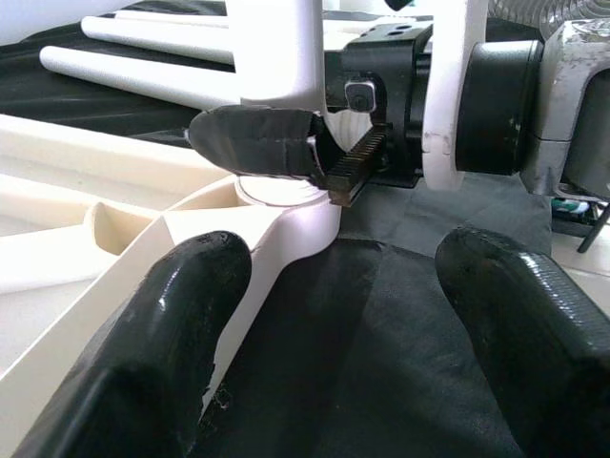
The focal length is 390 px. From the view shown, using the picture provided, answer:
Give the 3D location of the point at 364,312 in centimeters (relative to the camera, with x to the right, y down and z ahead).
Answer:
(2.7, 4.0, 18.5)

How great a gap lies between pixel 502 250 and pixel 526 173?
0.057 meters

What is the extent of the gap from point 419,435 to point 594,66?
12.6cm

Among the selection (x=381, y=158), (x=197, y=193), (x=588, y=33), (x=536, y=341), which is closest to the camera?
(x=536, y=341)

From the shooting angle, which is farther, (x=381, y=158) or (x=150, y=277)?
(x=381, y=158)

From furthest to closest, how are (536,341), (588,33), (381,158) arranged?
1. (381,158)
2. (588,33)
3. (536,341)

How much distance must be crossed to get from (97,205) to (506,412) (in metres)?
0.183

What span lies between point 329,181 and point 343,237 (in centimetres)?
10.8

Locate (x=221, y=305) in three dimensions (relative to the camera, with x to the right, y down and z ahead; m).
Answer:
(-0.017, 0.016, 0.078)

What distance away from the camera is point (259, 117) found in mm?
134

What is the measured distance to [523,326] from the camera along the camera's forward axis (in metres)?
0.065

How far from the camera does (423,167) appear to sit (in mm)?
129

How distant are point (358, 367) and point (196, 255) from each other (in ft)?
0.353

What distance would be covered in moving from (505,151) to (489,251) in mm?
51

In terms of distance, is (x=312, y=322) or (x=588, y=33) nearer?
(x=588, y=33)

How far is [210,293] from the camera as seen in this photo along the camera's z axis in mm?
75

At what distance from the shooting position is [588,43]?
94mm

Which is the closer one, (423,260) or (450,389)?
(450,389)

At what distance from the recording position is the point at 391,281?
0.199 m

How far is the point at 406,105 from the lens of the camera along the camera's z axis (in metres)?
0.124

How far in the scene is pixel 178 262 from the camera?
75 millimetres

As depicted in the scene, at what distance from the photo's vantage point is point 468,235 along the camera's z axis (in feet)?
0.299

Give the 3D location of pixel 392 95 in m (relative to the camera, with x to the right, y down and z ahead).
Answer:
(0.027, -0.043, 0.125)
